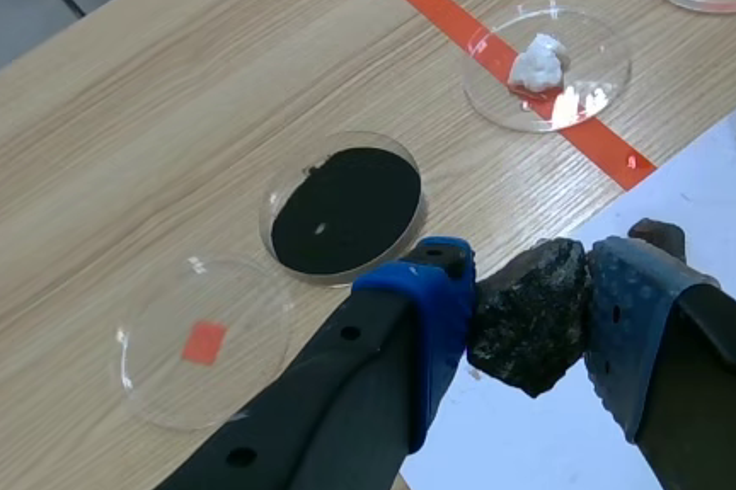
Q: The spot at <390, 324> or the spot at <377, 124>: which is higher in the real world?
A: The spot at <390, 324> is higher.
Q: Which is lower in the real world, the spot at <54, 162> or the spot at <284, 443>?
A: It's the spot at <54, 162>.
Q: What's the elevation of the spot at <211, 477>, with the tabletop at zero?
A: It's 20.7 centimeters up.
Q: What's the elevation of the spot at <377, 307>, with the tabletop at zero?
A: It's 18.2 centimeters up.
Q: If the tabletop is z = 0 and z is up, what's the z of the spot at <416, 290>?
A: Its height is 17.8 centimeters.
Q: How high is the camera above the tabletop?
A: It's 27.3 centimeters up.
